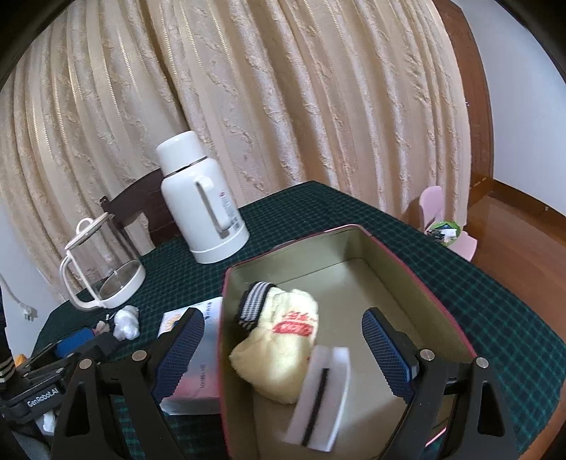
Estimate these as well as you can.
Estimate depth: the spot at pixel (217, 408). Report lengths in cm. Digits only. 15.2
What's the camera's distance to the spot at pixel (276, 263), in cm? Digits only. 27.9
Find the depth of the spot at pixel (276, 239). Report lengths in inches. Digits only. 16.0
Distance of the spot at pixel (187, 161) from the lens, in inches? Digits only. 12.6
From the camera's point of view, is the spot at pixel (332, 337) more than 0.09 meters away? yes
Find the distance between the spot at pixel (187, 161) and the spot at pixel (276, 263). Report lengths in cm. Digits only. 23.0
